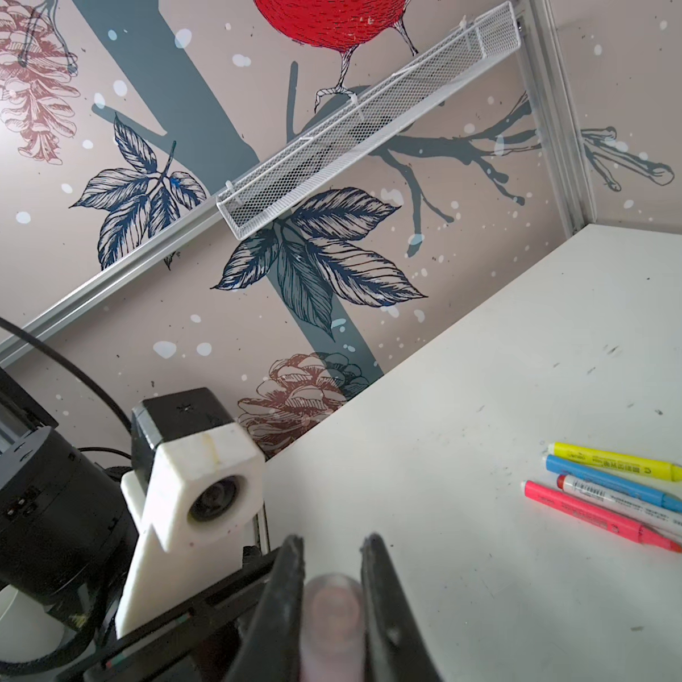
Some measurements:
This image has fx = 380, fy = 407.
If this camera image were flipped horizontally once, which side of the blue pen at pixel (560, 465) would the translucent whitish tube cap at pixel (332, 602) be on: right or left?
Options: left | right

right

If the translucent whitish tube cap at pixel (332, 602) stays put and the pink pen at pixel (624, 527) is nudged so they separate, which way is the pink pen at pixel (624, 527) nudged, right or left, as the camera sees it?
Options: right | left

right

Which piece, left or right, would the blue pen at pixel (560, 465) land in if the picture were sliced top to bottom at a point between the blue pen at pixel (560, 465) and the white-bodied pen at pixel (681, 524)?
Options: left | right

left

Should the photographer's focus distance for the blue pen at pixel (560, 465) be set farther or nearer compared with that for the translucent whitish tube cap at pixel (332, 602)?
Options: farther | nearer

farther

